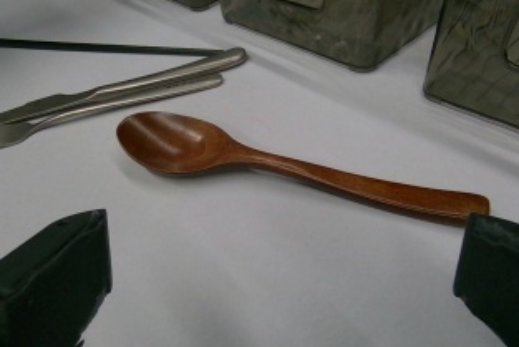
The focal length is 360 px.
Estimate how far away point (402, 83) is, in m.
0.209
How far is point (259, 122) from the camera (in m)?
0.207
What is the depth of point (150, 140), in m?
0.190
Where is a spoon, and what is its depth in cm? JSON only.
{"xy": [178, 145], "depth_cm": 18.8}
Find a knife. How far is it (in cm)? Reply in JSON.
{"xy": [231, 57], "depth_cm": 24.9}
